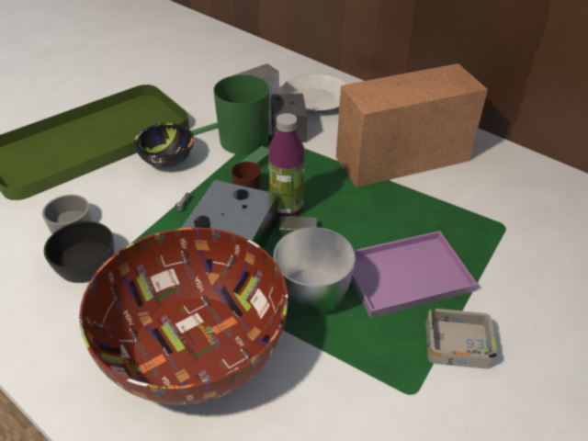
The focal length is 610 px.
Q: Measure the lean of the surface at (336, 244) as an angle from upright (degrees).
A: 4 deg
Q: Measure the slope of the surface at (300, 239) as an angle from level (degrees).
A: 86 deg
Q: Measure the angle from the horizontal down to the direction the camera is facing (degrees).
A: 43 deg
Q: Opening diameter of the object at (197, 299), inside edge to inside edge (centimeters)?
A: 24.5 cm
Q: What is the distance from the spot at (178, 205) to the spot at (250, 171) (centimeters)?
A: 13.9 cm
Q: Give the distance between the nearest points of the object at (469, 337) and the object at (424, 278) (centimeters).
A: 2.8 cm
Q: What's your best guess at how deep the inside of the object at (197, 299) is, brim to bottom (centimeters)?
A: 9.2 cm
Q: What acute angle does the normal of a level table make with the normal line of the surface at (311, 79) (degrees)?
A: 32 deg
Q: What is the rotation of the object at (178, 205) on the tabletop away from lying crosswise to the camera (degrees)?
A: 70 deg
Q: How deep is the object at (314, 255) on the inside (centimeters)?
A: 7.2 cm
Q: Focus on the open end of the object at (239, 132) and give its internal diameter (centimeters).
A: 9.6 cm
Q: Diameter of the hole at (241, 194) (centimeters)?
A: 2.6 cm
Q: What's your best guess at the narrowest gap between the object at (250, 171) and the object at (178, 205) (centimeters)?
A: 7.3 cm
